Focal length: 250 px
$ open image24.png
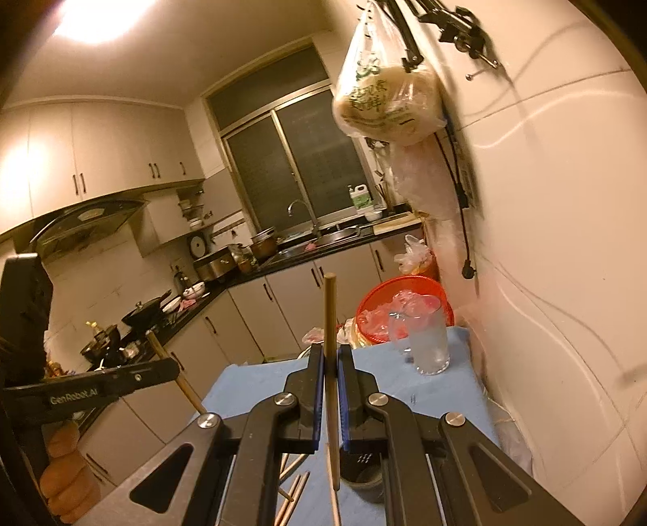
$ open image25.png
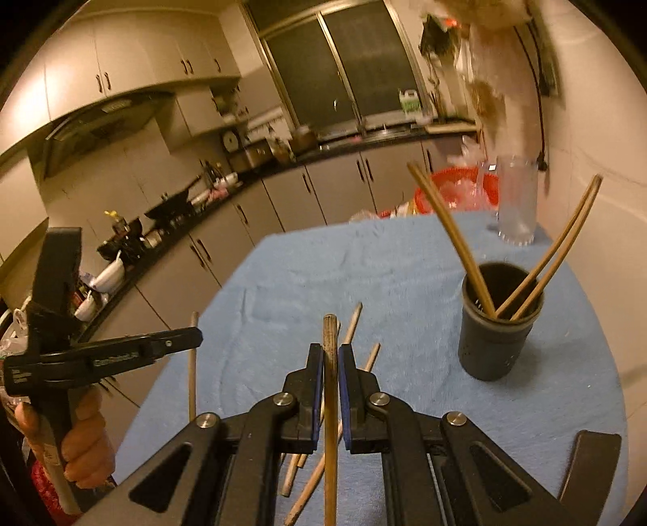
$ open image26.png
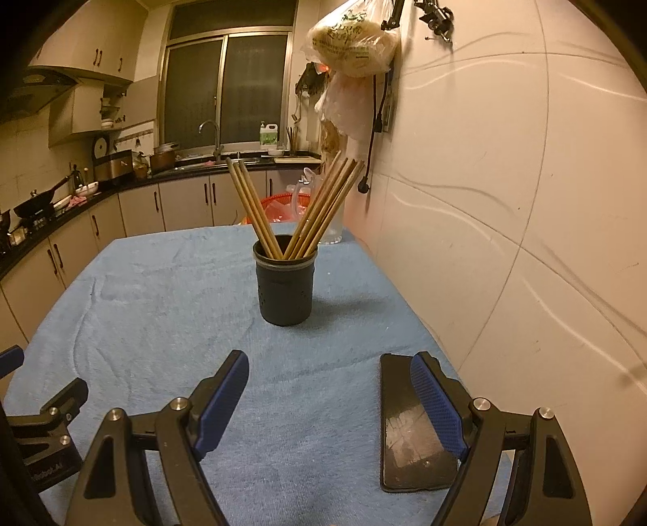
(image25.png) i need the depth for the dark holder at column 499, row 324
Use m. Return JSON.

{"answer_m": 0.16}

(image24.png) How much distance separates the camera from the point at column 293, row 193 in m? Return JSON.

{"answer_m": 2.06}

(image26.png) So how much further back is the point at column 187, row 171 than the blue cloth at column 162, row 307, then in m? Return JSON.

{"answer_m": 0.95}

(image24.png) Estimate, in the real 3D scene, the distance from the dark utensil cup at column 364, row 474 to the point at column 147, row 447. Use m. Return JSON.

{"answer_m": 1.18}

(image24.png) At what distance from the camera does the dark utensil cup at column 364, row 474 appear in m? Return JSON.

{"answer_m": 0.30}

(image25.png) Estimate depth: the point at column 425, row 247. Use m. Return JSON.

{"answer_m": 0.43}

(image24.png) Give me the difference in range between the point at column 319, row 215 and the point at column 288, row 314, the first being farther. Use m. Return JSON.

{"answer_m": 0.31}

